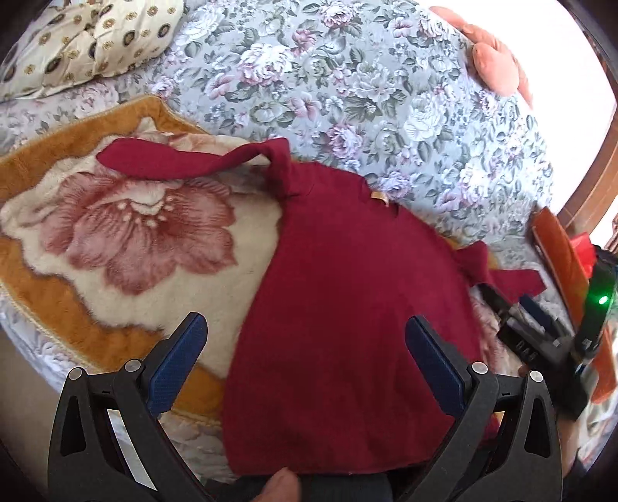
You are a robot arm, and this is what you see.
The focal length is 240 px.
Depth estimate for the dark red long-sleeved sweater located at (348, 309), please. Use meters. Somewhere near 0.240 meters.
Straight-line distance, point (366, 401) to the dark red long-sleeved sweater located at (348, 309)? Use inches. About 3.8 inches apart.
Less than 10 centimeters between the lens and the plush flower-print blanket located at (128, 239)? No
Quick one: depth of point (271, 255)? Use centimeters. 26.0 centimeters, roughly.
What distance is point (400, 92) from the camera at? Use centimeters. I'd say 42.8 centimeters.
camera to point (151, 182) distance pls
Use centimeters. Depth: 25.1 centimeters.
